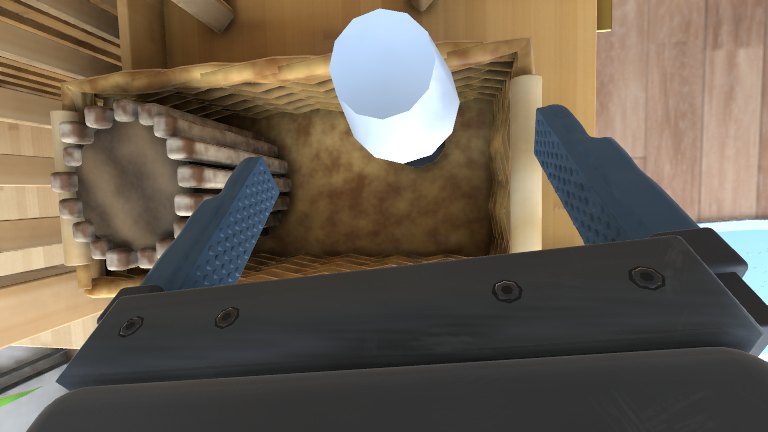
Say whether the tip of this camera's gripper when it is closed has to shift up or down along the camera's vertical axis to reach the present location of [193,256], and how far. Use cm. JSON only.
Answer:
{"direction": "down", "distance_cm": 3.8}

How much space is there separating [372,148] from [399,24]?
0.183 feet

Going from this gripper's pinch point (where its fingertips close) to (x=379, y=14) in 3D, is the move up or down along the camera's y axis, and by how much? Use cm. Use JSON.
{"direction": "up", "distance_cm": 3.7}

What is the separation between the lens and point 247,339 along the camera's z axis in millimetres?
62

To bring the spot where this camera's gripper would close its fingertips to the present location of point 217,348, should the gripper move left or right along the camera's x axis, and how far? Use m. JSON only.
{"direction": "left", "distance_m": 0.033}

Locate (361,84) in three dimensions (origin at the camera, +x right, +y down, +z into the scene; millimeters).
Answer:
(-7, -42, 115)

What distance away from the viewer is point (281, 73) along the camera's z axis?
21.2cm

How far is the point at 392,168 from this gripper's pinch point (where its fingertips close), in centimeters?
15.4

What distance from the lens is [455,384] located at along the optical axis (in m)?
0.048

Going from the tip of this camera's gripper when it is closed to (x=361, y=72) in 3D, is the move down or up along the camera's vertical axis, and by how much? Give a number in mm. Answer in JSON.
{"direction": "up", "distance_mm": 20}

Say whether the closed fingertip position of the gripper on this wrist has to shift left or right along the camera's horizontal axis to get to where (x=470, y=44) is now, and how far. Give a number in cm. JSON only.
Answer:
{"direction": "right", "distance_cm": 4.2}

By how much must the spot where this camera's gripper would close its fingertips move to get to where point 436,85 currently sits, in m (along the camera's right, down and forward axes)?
(0.013, -0.017, -0.031)

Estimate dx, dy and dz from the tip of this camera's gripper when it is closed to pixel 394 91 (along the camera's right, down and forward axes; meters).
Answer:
(-0.001, -0.013, -0.037)

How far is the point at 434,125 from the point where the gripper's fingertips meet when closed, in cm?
2.0

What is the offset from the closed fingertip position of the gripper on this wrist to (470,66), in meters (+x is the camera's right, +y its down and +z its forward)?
(0.045, -0.060, 0.056)

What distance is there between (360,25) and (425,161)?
0.183 meters

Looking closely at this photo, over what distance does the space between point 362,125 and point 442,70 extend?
1.31 inches

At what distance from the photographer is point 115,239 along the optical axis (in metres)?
0.215

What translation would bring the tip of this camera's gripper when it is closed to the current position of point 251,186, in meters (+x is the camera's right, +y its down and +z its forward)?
(-0.057, 0.014, -0.009)

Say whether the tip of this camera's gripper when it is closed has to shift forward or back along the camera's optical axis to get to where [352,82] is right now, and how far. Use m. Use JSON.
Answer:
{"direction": "back", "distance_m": 0.035}
